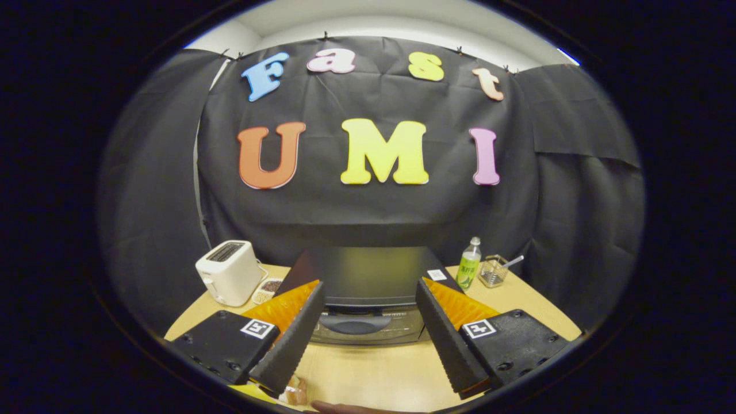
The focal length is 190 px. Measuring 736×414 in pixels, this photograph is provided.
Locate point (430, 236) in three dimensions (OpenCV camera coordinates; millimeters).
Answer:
(238, 129, 733)

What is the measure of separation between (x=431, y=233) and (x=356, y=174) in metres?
0.403

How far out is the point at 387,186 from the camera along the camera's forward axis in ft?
2.259

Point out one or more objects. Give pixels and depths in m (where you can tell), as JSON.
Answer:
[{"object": "wooden table", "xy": [379, 368]}, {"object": "spoon", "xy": [514, 261], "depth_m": 0.470}, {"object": "green-labelled bottle", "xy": [469, 263], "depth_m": 0.470}, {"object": "dark toaster oven", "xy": [368, 276], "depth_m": 0.338}, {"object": "white slot toaster", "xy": [229, 271], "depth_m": 0.347}, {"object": "curved handle", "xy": [355, 325]}]

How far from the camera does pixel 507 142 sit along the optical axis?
0.696 meters

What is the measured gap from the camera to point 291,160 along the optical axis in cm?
63.4

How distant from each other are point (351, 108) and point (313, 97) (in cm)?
17.9

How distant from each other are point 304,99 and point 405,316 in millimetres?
867

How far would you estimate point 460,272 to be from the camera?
499mm

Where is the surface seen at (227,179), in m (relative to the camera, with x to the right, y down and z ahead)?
(-0.636, -0.151, 0.607)

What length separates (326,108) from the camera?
24.19 inches

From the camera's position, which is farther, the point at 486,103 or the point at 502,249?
the point at 502,249

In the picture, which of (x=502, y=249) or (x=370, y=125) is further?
(x=502, y=249)

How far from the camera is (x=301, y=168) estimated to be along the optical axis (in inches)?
25.36

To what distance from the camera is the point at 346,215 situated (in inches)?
27.09

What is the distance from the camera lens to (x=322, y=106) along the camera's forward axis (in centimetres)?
61.0

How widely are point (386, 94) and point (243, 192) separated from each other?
2.481ft
